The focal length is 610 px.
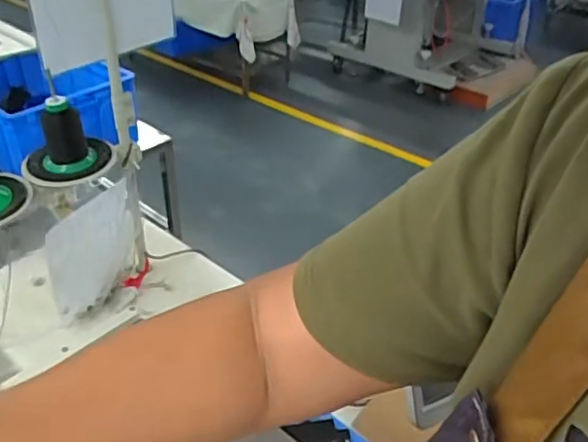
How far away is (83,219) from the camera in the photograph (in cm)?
87.9

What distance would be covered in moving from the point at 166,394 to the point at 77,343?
0.666 m

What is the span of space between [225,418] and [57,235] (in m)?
0.590

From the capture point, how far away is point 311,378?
354 millimetres

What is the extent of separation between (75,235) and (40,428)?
0.637m

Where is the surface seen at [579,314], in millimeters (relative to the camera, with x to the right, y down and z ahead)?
(106, 35, 230)

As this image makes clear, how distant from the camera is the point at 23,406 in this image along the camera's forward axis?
0.289 metres

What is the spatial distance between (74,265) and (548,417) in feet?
2.623

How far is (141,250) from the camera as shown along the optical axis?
1.034m

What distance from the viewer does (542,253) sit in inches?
9.52

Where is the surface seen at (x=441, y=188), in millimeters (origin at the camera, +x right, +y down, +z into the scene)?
(70, -16, 291)

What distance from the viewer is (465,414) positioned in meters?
0.257

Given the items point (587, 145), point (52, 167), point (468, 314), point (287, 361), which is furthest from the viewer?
point (52, 167)

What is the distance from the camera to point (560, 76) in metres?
0.265

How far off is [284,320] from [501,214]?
0.470 feet

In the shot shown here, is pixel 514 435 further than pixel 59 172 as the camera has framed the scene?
No

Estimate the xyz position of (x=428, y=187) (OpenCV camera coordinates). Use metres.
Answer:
(0.066, -0.017, 0.300)

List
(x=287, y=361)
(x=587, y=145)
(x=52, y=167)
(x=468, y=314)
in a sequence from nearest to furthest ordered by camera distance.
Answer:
(x=587, y=145), (x=468, y=314), (x=287, y=361), (x=52, y=167)

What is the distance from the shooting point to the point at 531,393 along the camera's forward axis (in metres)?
0.238

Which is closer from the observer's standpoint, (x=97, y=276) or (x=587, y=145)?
(x=587, y=145)

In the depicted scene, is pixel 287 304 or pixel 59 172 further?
pixel 59 172

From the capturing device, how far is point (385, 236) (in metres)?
0.314

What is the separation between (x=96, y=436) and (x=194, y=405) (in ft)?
0.184
